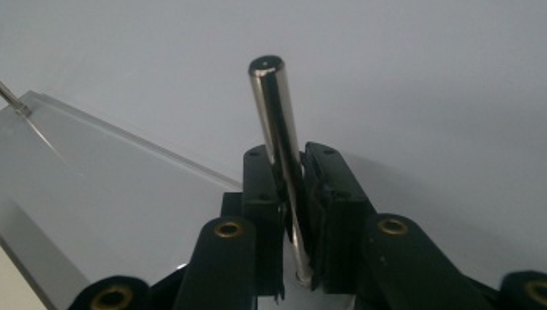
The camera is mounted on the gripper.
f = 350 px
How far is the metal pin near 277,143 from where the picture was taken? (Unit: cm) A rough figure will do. Roughly 7 cm
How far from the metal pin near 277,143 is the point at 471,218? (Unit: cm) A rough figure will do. Roughly 6 cm
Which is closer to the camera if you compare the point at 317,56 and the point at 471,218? The point at 471,218
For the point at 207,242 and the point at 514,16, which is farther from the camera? The point at 514,16
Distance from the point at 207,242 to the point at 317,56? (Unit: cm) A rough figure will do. Roughly 11 cm
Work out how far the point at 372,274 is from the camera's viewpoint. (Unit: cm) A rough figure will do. Roughly 7 cm
